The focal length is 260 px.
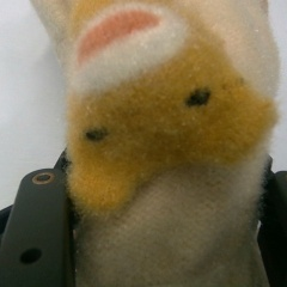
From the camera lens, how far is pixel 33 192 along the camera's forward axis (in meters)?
0.072

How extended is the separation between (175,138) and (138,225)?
2.5 centimetres

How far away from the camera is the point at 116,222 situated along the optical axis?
67mm

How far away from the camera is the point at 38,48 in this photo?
0.152m

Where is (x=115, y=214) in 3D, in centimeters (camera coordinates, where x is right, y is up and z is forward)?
(-0.7, -1.8, 6.6)

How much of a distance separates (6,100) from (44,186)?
0.302 ft

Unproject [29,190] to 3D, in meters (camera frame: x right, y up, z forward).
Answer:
(-0.032, -0.013, 0.072)

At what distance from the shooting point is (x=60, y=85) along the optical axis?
0.480ft

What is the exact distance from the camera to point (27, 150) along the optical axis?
13.7 centimetres

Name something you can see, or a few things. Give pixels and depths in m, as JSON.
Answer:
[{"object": "fuzzy glove", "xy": [166, 148], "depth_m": 0.062}]

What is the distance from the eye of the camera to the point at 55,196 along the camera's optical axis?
0.070 meters

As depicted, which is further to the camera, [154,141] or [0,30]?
[0,30]

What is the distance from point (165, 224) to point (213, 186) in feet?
0.052

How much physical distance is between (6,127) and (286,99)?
15.4 cm

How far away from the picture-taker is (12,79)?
5.79 inches

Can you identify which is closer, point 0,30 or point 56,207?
point 56,207

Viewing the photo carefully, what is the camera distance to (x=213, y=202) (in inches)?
2.67

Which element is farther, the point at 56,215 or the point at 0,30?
the point at 0,30
